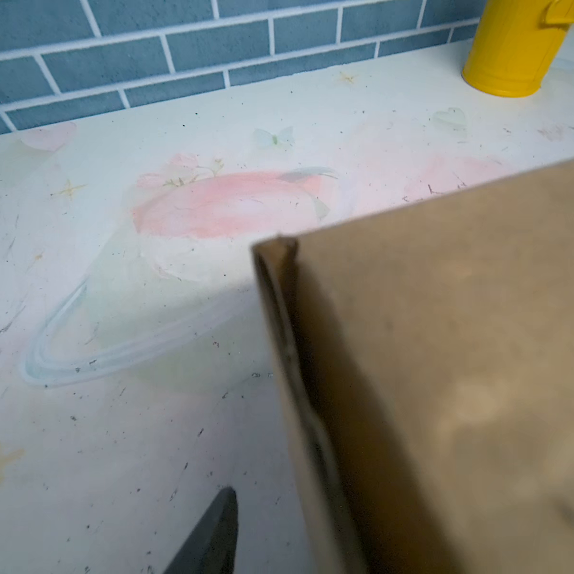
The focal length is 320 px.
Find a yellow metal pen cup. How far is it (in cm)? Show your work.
Location: (521, 32)
Endpoints: (480, 24), (557, 52)
Size in pixels = √((557 − 480)² + (52 − 24)²) = 82 px
Physical size ≈ 8.6 cm
Distance from the camera = focal length × physical size / size in pixels = 320 × 8.6 / 82 = 33.6 cm
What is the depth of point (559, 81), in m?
0.400
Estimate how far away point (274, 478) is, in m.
0.172
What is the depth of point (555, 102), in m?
0.375
